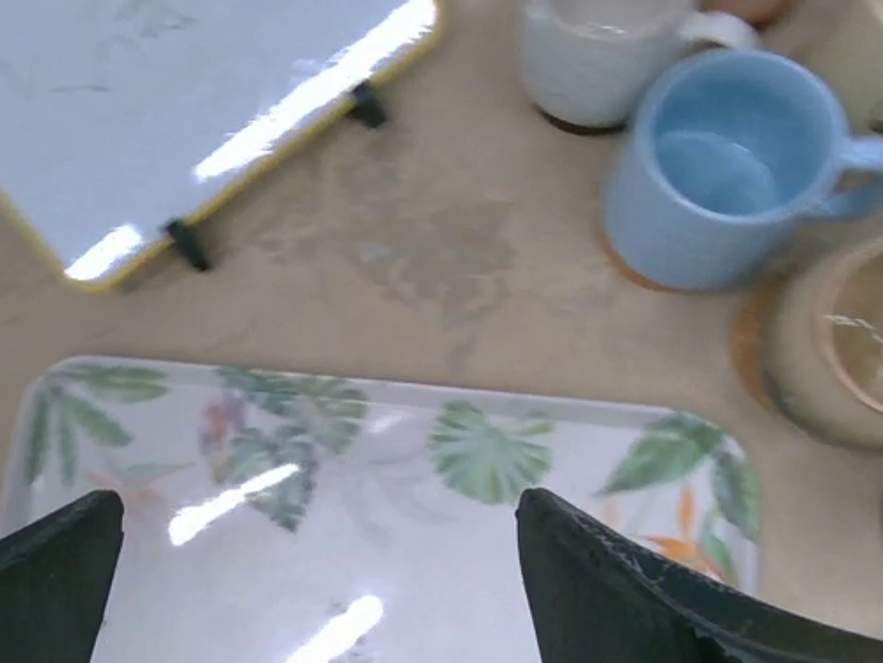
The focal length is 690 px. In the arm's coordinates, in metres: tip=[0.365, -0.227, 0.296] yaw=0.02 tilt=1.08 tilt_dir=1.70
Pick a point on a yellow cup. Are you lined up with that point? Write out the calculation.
Yellow cup: at (866, 59)
Spot straight below the gripper: (430, 535)
Gap right in the image ≈ 0.226 m
Gap up in the image ≈ 0.224 m
Image right, in the arm's axes = (cos(yaw), sin(yaw)) = (cos(0.02), sin(0.02)) = (1.000, 0.020)
Image up, in the arm's axes = (-sin(yaw), cos(yaw)) = (-0.020, 1.000)
Move = gap right · image right + gap up · image up = 0.226 · (1.000, 0.020) + 0.224 · (-0.020, 1.000) = (0.222, 0.229) m
Target = tip + move = (0.365, -0.227) + (0.222, 0.229) = (0.587, 0.002) m
Length of the move = √(0.222² + 0.229²) = 0.319 m
Lined up (within 0.02 m)? 0.319 ≥ 0.02, so no
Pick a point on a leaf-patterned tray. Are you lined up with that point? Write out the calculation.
Leaf-patterned tray: at (314, 644)
Spot straight below the gripper: (430, 535)
Gap right in the image ≈ -0.069 m
Gap up in the image ≈ -0.062 m
Image right, in the arm's axes = (cos(yaw), sin(yaw)) = (cos(0.02), sin(0.02)) = (1.000, 0.020)
Image up, in the arm's axes = (-sin(yaw), cos(yaw)) = (-0.020, 1.000)
Move = gap right · image right + gap up · image up = -0.069 · (1.000, 0.020) + (-0.062) · (-0.020, 1.000) = (-0.068, -0.063) m
Target = tip + move = (0.365, -0.227) + (-0.068, -0.063) = (0.297, -0.290) m
Length of the move = √((-0.068)² + (-0.063)²) = 0.093 m
Lined up (within 0.02 m)? 0.093 ≥ 0.02, so no
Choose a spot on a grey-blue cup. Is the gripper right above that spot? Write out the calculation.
Grey-blue cup: at (740, 148)
Spot straight below the gripper: (430, 535)
Gap right in the image ≈ 0.185 m
Gap up in the image ≈ 0.215 m
Image right, in the arm's axes = (cos(yaw), sin(yaw)) = (cos(0.02), sin(0.02)) = (1.000, 0.020)
Image up, in the arm's axes = (-sin(yaw), cos(yaw)) = (-0.020, 1.000)
Move = gap right · image right + gap up · image up = 0.185 · (1.000, 0.020) + 0.215 · (-0.020, 1.000) = (0.181, 0.219) m
Target = tip + move = (0.365, -0.227) + (0.181, 0.219) = (0.546, -0.008) m
Length of the move = √(0.181² + 0.219²) = 0.284 m
Lined up (within 0.02 m)? 0.284 ≥ 0.02, so no
